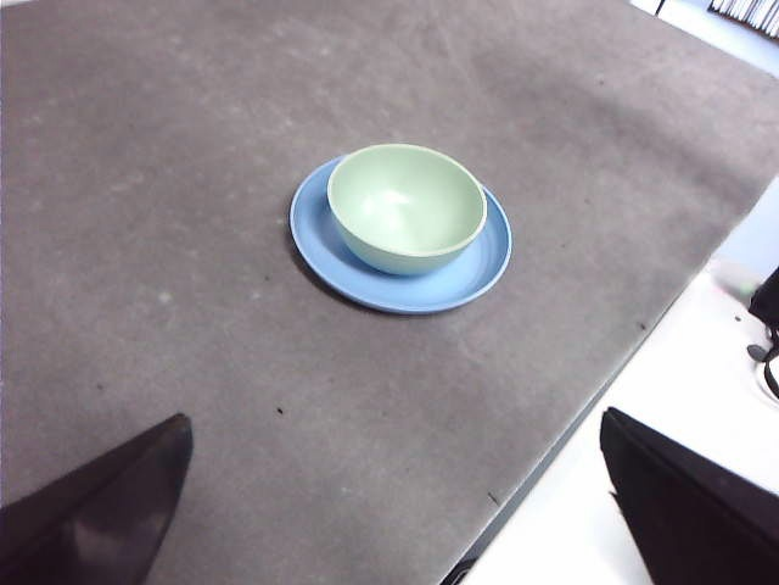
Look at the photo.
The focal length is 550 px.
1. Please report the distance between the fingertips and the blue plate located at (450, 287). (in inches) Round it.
14 in.
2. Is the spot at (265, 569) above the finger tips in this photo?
No.
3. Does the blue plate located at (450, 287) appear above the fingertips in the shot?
Yes.
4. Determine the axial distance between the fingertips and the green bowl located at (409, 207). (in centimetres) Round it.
42 cm.
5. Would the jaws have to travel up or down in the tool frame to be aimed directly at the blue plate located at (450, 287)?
Down.
